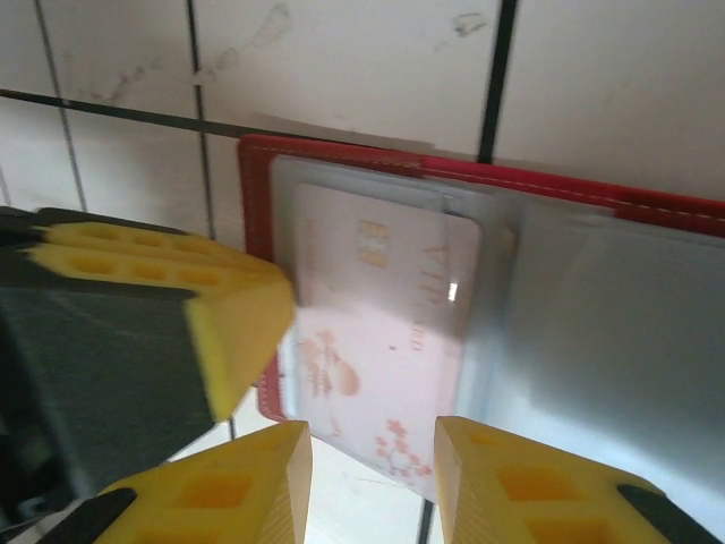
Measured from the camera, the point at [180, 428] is 10.7cm away.
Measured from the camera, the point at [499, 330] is 10.5cm away.
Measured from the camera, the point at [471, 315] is 10.7cm away.
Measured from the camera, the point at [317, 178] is 11.9cm away.
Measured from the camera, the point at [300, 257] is 13.2cm away.
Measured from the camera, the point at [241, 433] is 20.6cm away.
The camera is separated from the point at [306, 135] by 12.7cm.
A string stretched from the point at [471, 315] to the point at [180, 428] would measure 7.5cm.
